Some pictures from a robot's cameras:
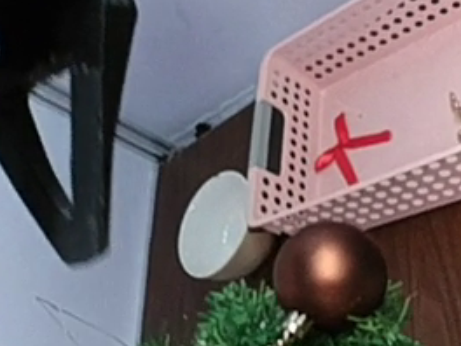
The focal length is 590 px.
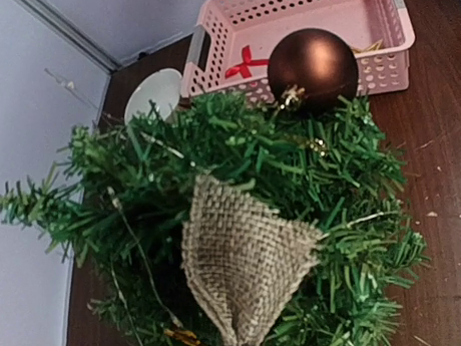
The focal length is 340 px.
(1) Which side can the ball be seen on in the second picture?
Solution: right
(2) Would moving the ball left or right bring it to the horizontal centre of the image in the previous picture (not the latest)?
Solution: left
